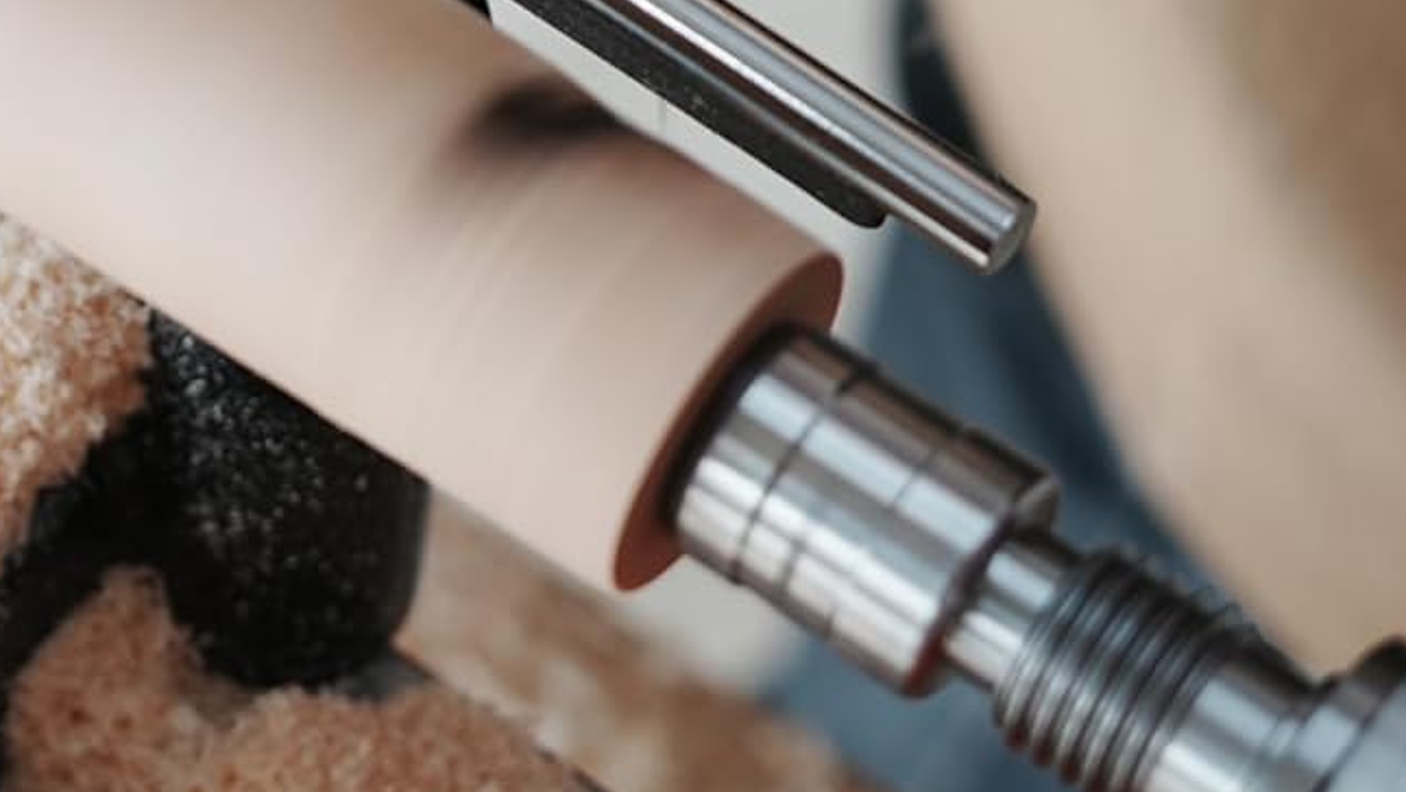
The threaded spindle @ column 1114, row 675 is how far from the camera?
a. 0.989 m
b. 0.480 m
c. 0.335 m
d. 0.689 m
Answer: d
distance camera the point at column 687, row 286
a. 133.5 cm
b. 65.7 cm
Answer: b
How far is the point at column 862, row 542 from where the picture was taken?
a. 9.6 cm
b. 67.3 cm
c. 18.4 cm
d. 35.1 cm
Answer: b
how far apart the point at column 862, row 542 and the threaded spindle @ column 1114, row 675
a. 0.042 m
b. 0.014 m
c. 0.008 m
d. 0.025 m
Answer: a
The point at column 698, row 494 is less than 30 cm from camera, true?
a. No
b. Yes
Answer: a
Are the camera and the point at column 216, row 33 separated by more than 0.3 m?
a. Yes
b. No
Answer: a
